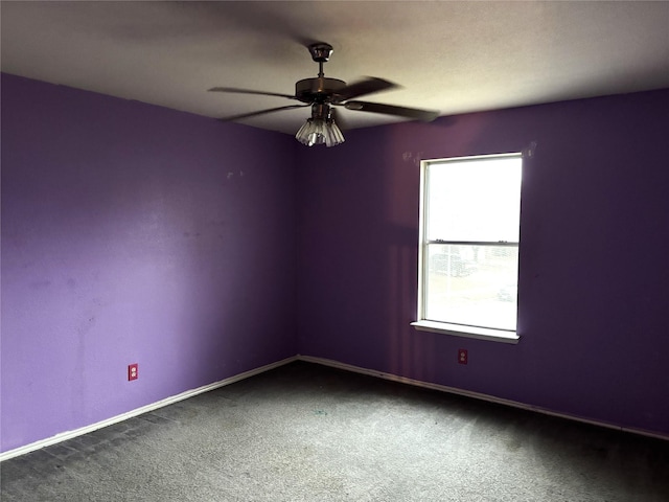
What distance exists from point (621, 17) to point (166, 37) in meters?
1.96

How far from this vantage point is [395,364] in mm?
4246

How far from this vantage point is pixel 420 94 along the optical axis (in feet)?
10.4

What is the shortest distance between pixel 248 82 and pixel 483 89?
58.7 inches

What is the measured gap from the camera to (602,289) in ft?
10.7

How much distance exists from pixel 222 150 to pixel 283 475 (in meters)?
2.59

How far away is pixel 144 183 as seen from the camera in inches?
137

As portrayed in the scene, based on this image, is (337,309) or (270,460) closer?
(270,460)

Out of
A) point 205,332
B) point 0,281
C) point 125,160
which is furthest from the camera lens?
point 205,332

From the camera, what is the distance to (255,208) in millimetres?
4371

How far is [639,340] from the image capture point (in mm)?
3150

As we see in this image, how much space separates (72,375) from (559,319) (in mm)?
3354

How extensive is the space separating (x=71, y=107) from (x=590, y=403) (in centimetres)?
399

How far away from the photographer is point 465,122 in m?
3.77

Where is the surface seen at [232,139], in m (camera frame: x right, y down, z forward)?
(-0.88, -0.96, 4.11)

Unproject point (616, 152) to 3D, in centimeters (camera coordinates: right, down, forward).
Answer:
(188, -66, 319)

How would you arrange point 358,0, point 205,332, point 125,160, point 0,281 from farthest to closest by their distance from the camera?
point 205,332 > point 125,160 > point 0,281 > point 358,0

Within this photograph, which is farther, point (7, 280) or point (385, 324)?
point (385, 324)

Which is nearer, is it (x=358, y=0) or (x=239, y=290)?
(x=358, y=0)

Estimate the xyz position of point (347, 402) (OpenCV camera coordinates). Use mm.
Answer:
(102, 1182, 3736)

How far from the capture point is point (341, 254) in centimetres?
454

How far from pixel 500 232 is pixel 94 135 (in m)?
3.01

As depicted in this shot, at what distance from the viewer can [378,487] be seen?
2.52m
